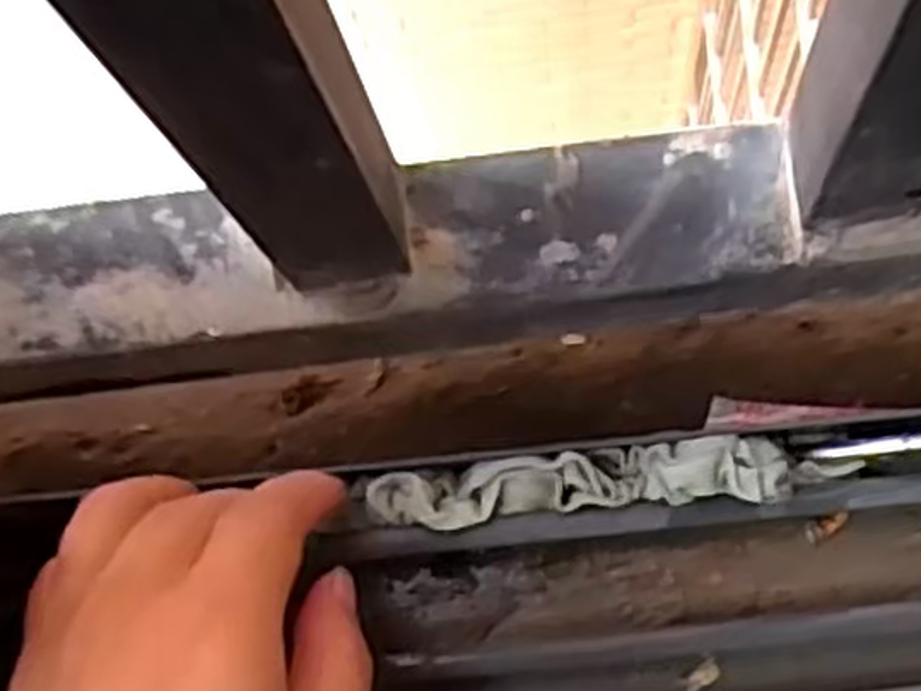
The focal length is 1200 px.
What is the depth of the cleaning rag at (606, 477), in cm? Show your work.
Endpoints: (360, 510), (862, 464)
Physical size ≈ 13.2 cm
Apparent size = √((862 − 360)² + (510 − 464)²) = 504 px
Depth = focal length × physical size ÷ apparent size = 1200 × 13.2 ÷ 504 = 31.4 cm
